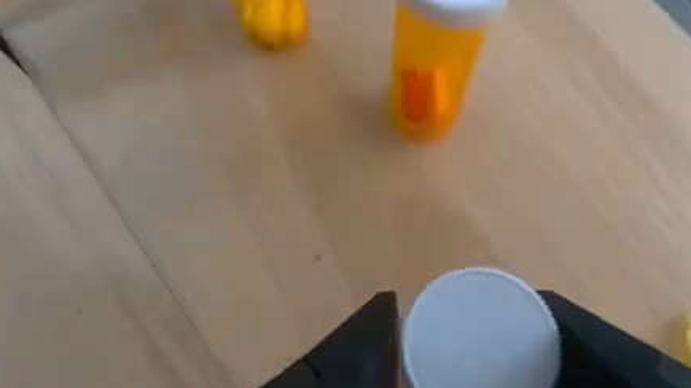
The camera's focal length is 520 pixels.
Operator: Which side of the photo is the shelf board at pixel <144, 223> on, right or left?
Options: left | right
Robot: left
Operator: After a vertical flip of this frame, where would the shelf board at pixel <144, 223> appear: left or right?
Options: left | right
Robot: left
